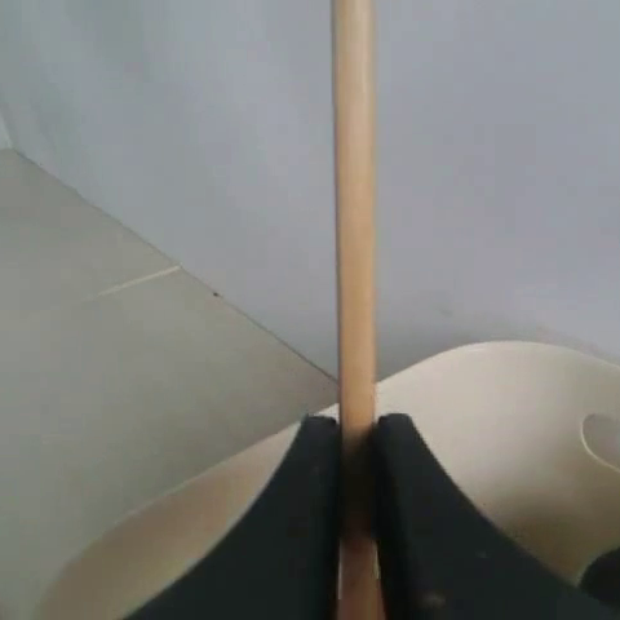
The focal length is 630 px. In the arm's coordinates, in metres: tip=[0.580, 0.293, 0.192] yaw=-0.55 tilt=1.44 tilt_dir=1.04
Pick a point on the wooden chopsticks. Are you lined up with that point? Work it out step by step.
Wooden chopsticks: at (354, 194)
Spot straight below the gripper: (355, 462)
Gap right in the picture: about 0.007 m
Gap up in the picture: about 0.006 m
Picture right, in the arm's axes = (cos(yaw), sin(yaw)) = (cos(-0.55), sin(-0.55)) = (0.853, -0.523)
Picture up, in the arm's axes = (-sin(yaw), cos(yaw)) = (0.523, 0.853)
Move = gap right * picture right + gap up * picture up = 0.007 * (0.853, -0.523) + 0.006 * (0.523, 0.853) = (0.009, 0.001) m
New position = tip + move = (0.580, 0.293) + (0.009, 0.001) = (0.589, 0.294) m
Length of the move = sqrt(0.009^2 + 0.001^2) = 0.009 m
Lined up (within 0.02 m)? 0.009 < 0.02, so yes
